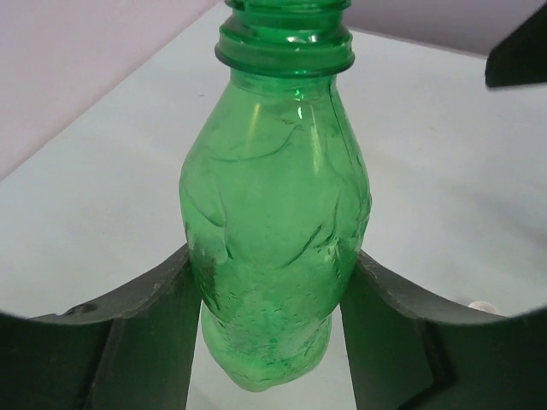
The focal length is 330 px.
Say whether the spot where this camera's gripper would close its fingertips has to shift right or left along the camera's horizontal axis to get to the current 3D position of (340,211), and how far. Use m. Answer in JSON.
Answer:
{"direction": "right", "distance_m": 0.019}

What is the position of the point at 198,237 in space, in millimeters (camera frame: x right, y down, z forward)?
(-22, 9, 94)

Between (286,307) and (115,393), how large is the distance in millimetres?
48

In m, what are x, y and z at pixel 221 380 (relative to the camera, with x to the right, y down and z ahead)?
(-0.052, 0.165, 0.317)

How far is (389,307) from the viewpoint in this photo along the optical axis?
8.2 centimetres

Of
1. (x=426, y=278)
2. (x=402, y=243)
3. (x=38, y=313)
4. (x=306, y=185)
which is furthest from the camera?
(x=38, y=313)

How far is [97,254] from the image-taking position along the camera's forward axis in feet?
1.369

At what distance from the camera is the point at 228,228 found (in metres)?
0.086

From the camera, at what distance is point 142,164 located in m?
0.490

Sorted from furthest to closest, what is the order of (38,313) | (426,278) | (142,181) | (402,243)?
(142,181)
(38,313)
(402,243)
(426,278)

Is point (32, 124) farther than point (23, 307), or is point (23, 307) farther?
point (32, 124)

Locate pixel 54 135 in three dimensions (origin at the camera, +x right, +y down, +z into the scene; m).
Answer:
(-0.382, -0.124, 0.569)

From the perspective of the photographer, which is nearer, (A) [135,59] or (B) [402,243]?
(B) [402,243]

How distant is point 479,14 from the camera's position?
51.1 cm

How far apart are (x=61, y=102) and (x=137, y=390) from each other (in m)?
0.625

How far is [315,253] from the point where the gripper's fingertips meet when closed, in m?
0.061

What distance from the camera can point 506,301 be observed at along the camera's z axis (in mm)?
317

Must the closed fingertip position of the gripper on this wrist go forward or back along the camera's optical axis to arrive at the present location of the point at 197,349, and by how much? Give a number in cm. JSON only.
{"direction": "forward", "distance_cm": 18.6}

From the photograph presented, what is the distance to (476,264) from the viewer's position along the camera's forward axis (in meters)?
0.339

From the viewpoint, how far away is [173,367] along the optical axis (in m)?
0.101

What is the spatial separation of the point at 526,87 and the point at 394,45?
203 millimetres

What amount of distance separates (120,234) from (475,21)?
2.027ft

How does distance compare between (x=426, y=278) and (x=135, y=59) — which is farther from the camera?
(x=135, y=59)

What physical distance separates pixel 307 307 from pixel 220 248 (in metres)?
0.033

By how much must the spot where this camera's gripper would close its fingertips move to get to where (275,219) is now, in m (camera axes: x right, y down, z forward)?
(0.002, -0.015, -0.067)

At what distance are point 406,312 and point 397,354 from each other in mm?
11

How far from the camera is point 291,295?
0.096m
